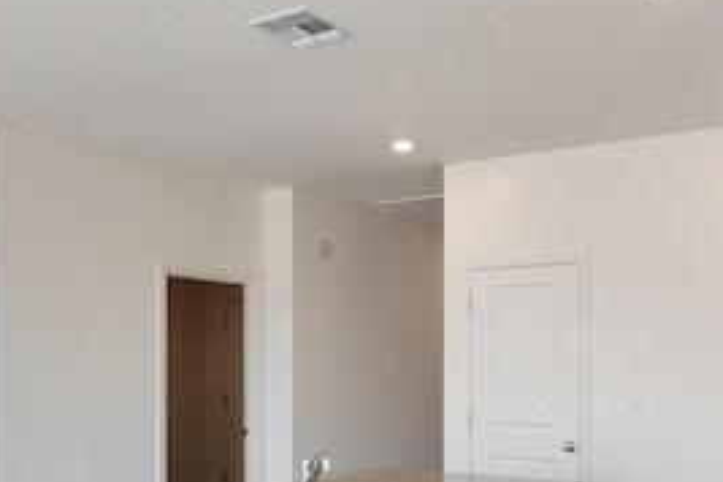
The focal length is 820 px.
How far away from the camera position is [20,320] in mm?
4750

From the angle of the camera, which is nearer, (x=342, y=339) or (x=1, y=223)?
(x=1, y=223)

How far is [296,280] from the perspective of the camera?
6.07 meters

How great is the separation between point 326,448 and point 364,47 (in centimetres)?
351

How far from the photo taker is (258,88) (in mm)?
3983

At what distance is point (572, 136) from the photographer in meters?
4.61

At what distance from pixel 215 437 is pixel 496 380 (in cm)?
342

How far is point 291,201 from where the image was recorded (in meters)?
6.17

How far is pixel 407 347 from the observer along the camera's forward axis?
6.97m

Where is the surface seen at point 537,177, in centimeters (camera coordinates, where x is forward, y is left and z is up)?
(499, -108, 37)

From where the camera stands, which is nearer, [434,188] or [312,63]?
[312,63]

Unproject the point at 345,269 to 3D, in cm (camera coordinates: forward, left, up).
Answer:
(650, 10, -25)

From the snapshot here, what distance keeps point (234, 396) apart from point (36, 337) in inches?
111

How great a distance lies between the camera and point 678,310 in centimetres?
436

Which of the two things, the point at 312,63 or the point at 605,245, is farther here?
the point at 605,245

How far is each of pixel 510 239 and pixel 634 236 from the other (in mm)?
796

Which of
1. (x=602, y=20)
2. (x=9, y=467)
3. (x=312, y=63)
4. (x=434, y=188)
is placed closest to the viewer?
(x=602, y=20)

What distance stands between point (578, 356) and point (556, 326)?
0.23 meters

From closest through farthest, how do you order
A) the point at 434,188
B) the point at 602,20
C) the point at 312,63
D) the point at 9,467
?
the point at 602,20
the point at 312,63
the point at 9,467
the point at 434,188

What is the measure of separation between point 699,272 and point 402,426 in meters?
3.23

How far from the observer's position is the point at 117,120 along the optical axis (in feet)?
15.1

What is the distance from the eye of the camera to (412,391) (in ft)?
22.8

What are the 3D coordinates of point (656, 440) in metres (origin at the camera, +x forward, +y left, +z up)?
(4.32, -1.65, -1.11)
